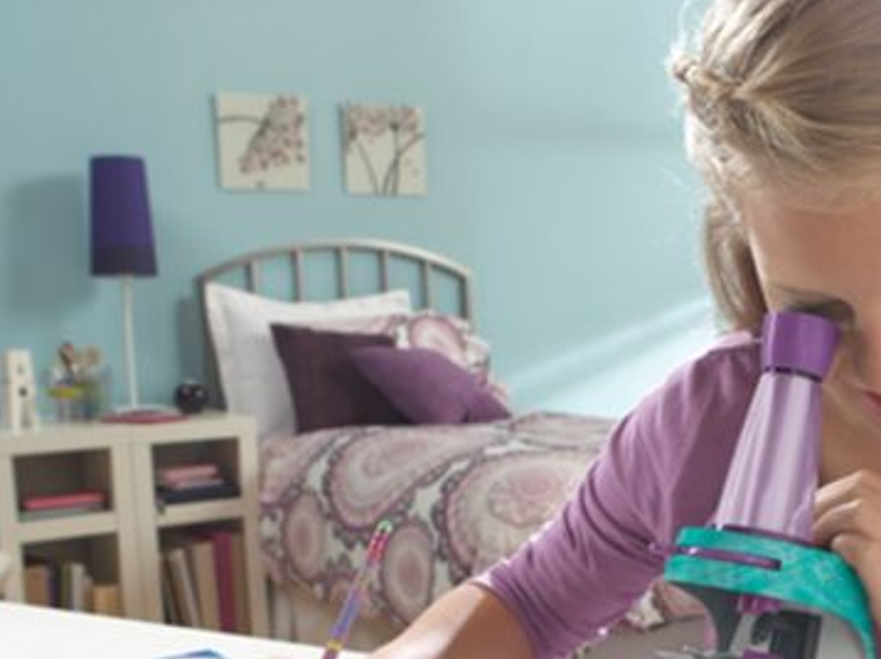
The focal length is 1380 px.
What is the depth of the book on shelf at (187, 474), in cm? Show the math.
Opposite edges: (157, 479), (221, 471)
Physical span ≈ 15.2 cm
Span in the image = √((221 − 157)² + (479 − 471)²) = 64 px
Depth = focal length × physical span / span in the image = 1380 × 15.2 / 64 = 327.8 cm
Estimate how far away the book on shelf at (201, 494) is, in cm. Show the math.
Opposite edges: (156, 495), (235, 489)
Physical span ≈ 18.8 cm
Span in the image = √((235 − 156)² + (495 − 489)²) = 79 px
Depth = focal length × physical span / span in the image = 1380 × 18.8 / 79 = 328.4 cm
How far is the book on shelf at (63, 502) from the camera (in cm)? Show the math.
Opposite edges: (20, 506), (107, 498)
Physical span ≈ 19.6 cm
Span in the image = √((107 − 20)² + (506 − 498)²) = 87 px
Depth = focal length × physical span / span in the image = 1380 × 19.6 / 87 = 310.9 cm
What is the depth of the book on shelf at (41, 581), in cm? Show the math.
Opposite edges: (40, 561), (40, 605)
Physical span ≈ 9.9 cm
Span in the image = 605 − 561 = 44 px
Depth = focal length × physical span / span in the image = 1380 × 9.9 / 44 = 310.5 cm
